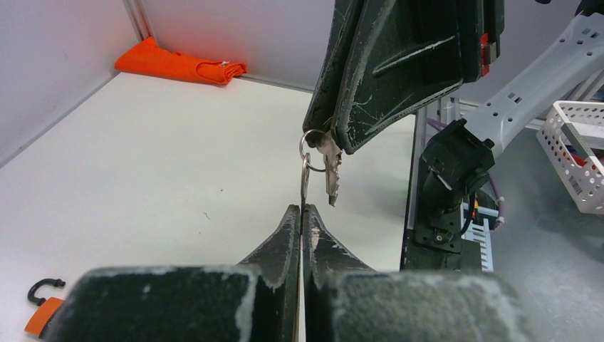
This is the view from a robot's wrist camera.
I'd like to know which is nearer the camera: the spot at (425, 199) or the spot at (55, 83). the spot at (425, 199)
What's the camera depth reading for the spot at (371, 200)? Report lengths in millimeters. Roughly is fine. approx. 522 millimetres
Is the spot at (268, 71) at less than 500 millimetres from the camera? no
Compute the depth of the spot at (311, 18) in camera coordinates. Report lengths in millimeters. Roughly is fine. approx. 674 millimetres
